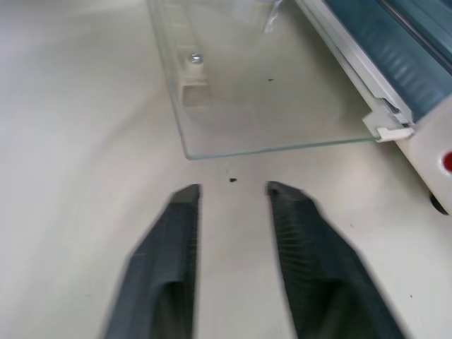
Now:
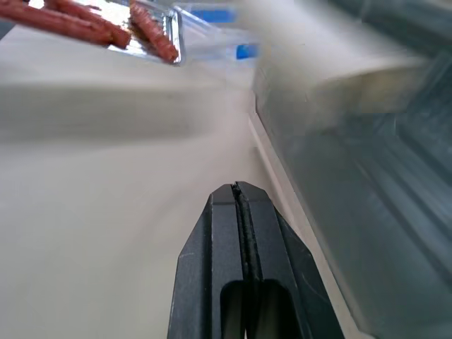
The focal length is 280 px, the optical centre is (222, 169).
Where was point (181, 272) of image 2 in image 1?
on the gripper
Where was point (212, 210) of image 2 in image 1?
on the gripper
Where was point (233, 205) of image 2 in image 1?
on the gripper
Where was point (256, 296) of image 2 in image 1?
on the gripper
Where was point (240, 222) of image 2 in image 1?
on the gripper
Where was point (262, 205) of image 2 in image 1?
on the gripper
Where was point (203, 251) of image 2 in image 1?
on the gripper
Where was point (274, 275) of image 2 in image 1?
on the gripper
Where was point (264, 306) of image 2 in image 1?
on the gripper
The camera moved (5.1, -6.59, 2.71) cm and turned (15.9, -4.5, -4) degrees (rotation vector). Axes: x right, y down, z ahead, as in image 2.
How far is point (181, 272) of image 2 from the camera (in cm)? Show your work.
Same point in image 1: it moves with the camera, so can't triangulate
Estimated depth ≈ 6.2 cm
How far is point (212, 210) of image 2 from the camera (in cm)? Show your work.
Same point in image 1: it moves with the camera, so can't triangulate
Estimated depth ≈ 7.4 cm
